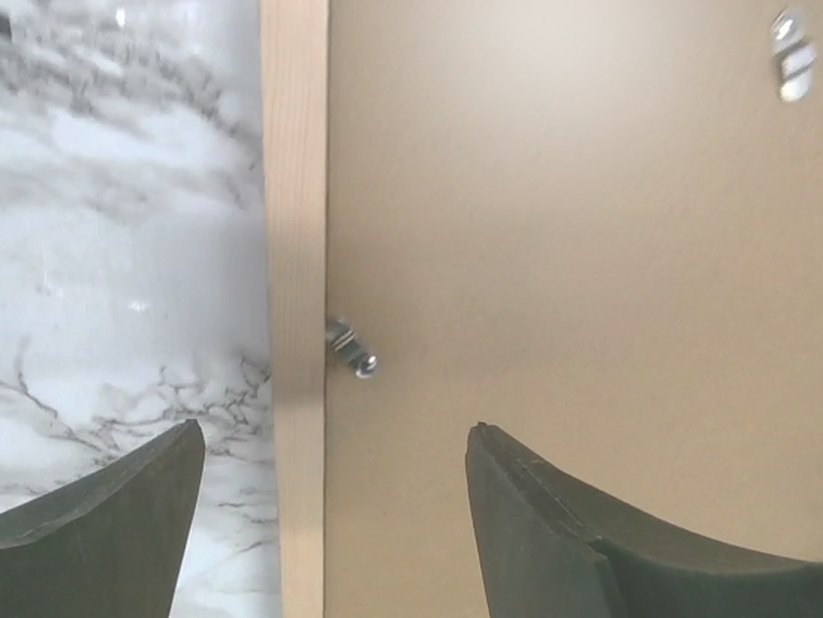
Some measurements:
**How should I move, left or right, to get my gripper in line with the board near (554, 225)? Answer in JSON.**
{"answer": "right"}

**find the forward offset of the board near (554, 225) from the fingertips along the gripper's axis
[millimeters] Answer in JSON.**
{"answer_mm": 62}

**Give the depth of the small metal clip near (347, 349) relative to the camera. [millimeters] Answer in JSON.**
{"answer_mm": 178}

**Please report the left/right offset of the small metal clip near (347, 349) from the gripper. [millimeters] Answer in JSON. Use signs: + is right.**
{"right_mm": 2}

